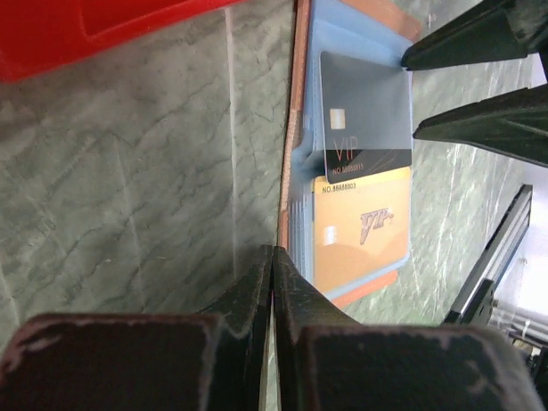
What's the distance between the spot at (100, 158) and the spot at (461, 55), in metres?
0.185
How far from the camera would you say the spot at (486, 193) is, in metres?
0.370
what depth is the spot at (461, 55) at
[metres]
0.185
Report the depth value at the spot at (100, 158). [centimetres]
10.0
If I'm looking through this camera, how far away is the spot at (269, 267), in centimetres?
12.0
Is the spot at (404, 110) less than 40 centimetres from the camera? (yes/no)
yes
